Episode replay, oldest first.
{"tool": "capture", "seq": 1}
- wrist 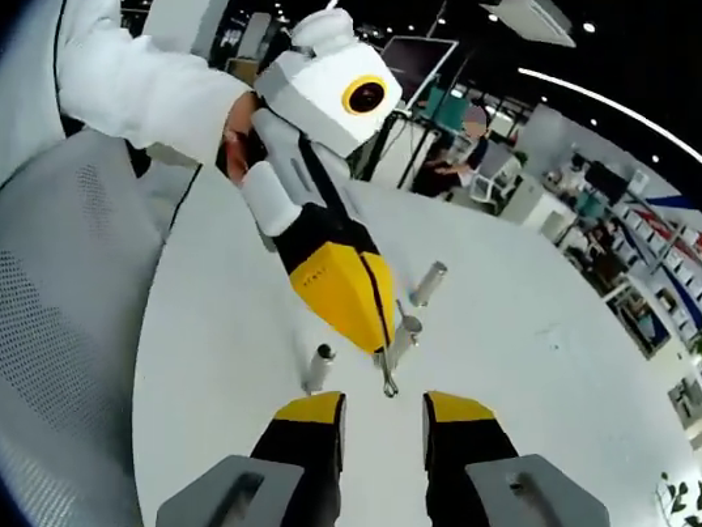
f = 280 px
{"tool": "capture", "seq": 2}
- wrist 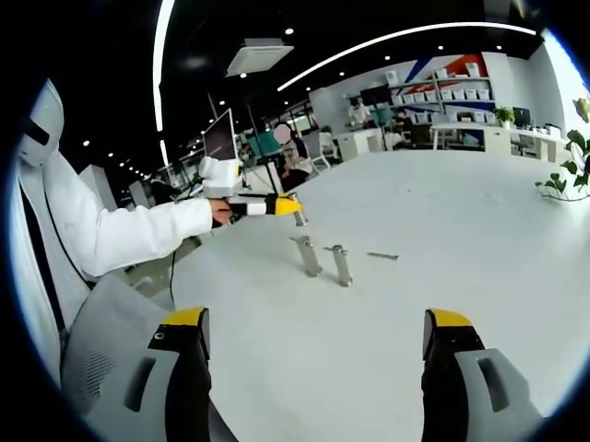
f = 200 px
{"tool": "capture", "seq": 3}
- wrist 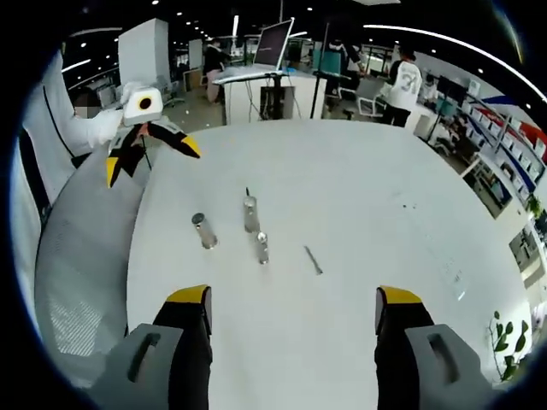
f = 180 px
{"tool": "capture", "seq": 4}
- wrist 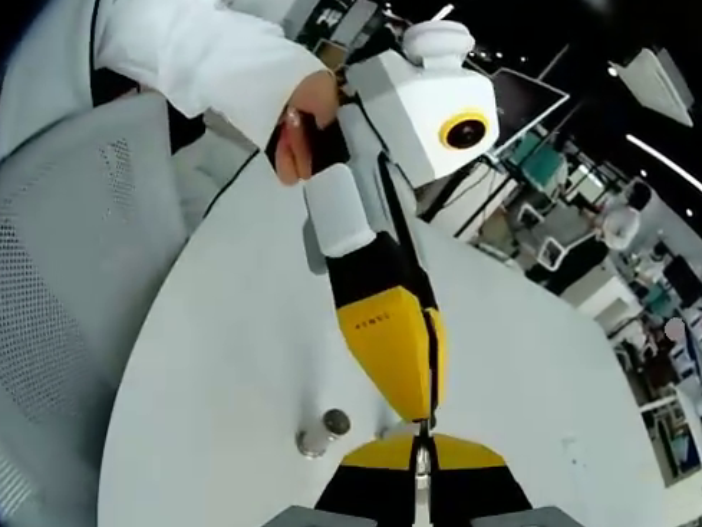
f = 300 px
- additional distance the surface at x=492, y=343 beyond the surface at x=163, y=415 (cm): 24.7
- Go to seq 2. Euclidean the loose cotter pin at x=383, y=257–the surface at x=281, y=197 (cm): 20.7
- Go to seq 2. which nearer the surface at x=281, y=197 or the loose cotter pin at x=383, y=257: loose cotter pin at x=383, y=257
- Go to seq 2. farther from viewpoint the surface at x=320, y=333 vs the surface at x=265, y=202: surface at x=265, y=202
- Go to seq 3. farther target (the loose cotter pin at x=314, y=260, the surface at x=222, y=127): surface at x=222, y=127
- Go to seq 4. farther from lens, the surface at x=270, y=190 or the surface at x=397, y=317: surface at x=270, y=190
